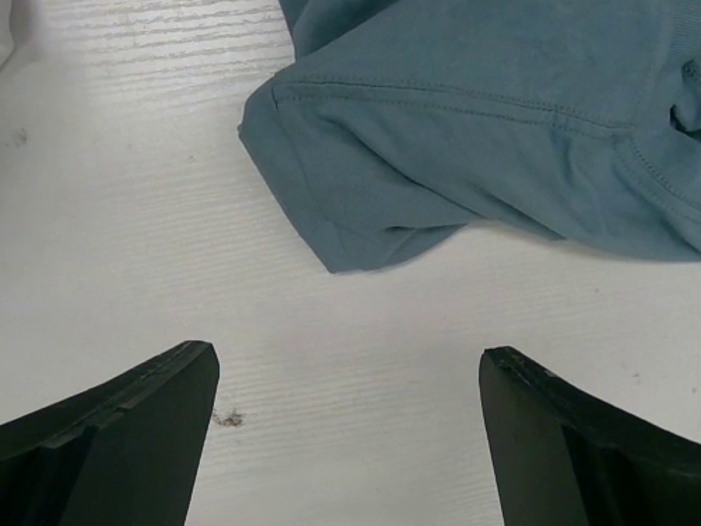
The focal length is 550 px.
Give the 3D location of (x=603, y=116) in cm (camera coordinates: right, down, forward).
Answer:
(10.2, -5.9, 22.2)

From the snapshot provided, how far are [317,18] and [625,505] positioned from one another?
206 mm

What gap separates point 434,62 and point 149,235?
14.9 centimetres

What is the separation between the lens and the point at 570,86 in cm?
21.7

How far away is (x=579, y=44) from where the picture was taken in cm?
21.2

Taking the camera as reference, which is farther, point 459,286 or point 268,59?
point 459,286

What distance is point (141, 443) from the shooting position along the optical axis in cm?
10.1

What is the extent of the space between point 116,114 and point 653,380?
0.300 metres

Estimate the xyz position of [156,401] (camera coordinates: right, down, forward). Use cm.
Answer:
(-3.8, 2.7, 10.8)

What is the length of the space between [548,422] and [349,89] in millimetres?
150

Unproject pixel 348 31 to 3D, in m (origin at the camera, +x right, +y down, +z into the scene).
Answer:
(-0.001, -0.090, 0.219)

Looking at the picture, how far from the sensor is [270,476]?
0.285 m

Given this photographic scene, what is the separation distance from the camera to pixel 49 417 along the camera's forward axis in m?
0.091

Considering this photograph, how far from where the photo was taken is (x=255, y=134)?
219 millimetres

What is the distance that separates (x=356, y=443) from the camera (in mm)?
284

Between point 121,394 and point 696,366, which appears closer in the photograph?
point 121,394

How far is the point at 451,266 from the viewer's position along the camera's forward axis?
27.1cm

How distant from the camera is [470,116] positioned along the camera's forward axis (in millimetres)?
212

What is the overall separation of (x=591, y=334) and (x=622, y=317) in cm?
1.8

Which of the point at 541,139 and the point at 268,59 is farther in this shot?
the point at 268,59

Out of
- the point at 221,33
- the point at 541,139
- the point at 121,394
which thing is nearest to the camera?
the point at 121,394

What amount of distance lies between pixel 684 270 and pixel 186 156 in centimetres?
25.4

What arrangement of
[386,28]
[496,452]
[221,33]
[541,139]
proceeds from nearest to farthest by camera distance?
[496,452], [386,28], [541,139], [221,33]
